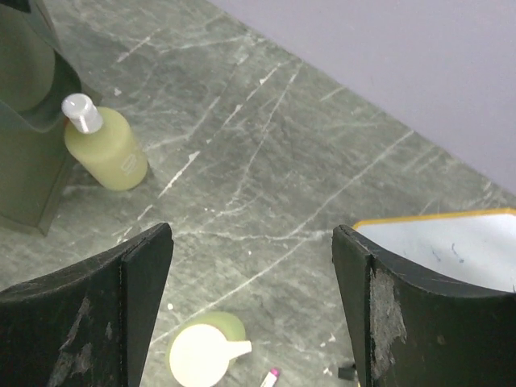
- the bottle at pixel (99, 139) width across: 7 cm
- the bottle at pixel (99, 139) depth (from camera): 37 cm
